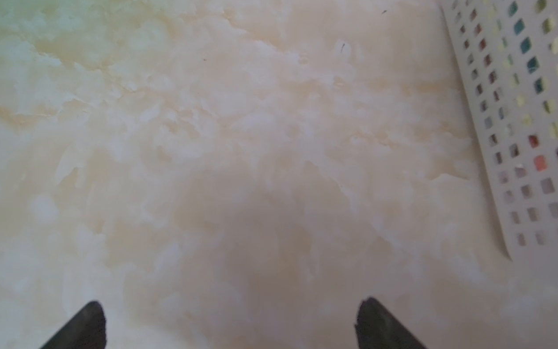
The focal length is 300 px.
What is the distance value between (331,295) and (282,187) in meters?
0.061

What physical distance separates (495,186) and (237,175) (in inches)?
5.99

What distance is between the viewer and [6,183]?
151 millimetres

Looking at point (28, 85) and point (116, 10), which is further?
point (116, 10)

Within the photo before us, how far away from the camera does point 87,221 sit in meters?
0.157

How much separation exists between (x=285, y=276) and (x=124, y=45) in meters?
0.175

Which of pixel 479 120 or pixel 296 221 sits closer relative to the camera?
pixel 296 221

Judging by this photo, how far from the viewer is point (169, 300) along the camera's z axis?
158 millimetres

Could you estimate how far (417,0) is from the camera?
24.4 centimetres

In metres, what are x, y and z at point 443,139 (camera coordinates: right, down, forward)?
(0.106, -0.023, 0.217)

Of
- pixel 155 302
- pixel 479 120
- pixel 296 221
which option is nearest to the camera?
pixel 155 302

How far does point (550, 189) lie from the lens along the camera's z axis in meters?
0.164

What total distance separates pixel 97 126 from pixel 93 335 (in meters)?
0.127

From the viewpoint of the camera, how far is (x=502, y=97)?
18.6 cm

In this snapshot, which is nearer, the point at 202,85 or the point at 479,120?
the point at 202,85

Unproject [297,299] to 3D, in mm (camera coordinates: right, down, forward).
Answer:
(8, 63, 173)

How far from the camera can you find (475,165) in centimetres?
21.7

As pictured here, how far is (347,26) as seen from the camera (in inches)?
8.85

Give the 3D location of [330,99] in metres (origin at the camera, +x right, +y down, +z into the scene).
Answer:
(0.033, -0.048, 0.207)

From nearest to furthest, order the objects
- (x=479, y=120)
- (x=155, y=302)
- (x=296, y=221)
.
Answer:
(x=155, y=302), (x=296, y=221), (x=479, y=120)

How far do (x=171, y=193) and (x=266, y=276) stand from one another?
7.0 centimetres

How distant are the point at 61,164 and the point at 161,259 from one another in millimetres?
82

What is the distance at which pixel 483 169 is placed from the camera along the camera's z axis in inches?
8.56
